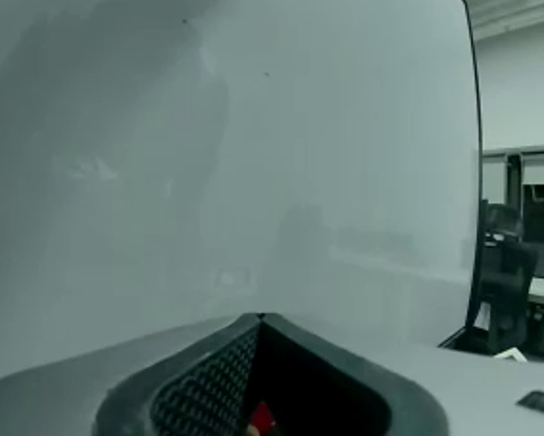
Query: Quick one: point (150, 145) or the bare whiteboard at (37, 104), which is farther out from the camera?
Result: My answer is point (150, 145).
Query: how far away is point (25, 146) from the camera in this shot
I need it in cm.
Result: It's about 12.2 cm away.
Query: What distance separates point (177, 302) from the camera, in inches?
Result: Roughly 7.6 in from the viewpoint.
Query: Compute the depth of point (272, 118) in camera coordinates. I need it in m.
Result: Estimated at 0.210 m.
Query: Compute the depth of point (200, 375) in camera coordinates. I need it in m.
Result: Depth: 0.078 m.
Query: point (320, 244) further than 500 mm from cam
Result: No
